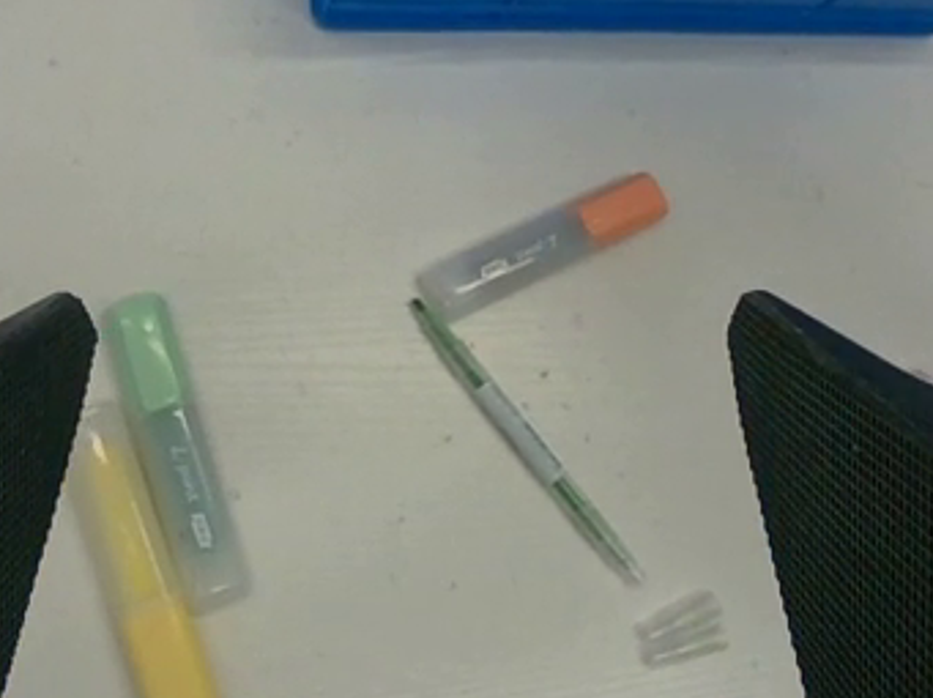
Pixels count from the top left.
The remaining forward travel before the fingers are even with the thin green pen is 140 millimetres.
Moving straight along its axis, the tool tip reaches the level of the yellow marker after 51 millimetres.
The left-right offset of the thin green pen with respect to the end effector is 30 millimetres to the right.
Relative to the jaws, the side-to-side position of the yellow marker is 95 millimetres to the left.
